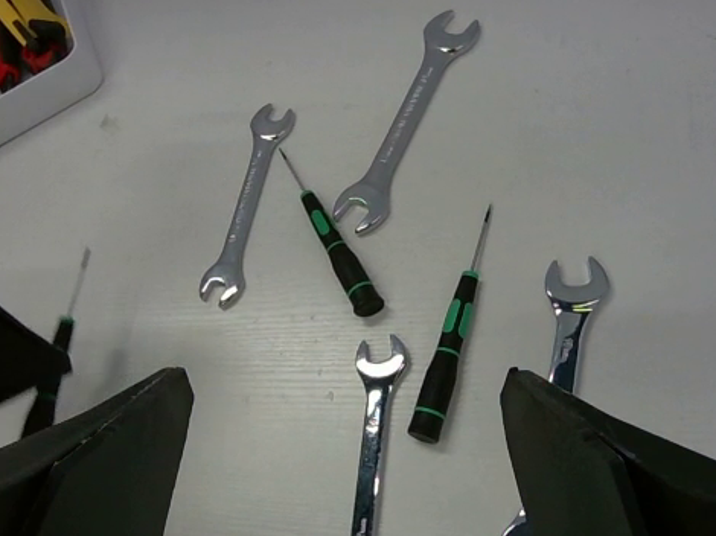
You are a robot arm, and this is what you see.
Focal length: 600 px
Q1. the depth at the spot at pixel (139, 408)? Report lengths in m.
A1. 0.113

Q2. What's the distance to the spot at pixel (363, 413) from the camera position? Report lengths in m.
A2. 0.324

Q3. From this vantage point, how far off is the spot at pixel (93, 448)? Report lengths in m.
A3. 0.092

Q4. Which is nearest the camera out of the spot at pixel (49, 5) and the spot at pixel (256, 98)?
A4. spot at pixel (256, 98)

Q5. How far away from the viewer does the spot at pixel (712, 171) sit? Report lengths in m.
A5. 0.335

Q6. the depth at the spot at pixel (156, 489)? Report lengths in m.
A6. 0.121

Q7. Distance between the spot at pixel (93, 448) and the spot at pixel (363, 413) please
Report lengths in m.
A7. 0.241

